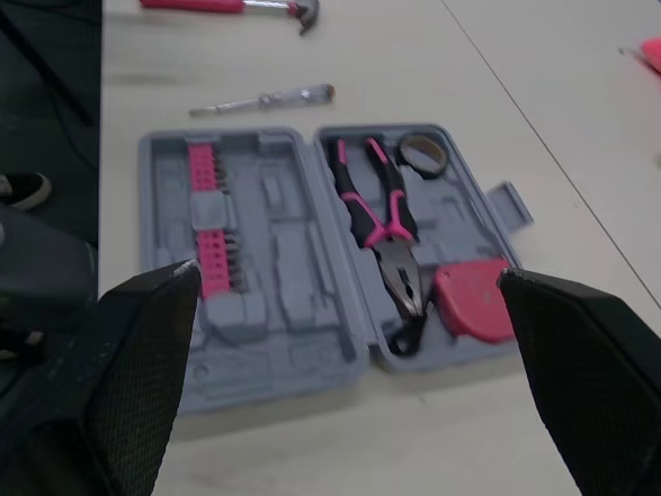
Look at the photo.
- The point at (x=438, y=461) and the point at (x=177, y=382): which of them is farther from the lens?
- Farther: the point at (x=438, y=461)
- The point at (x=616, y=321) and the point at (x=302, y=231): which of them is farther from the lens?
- Farther: the point at (x=302, y=231)
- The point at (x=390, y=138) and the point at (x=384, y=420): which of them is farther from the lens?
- Farther: the point at (x=390, y=138)
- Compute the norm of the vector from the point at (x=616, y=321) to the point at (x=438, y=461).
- roughly 7.9 inches
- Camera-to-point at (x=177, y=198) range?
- Close to 11.7 inches.
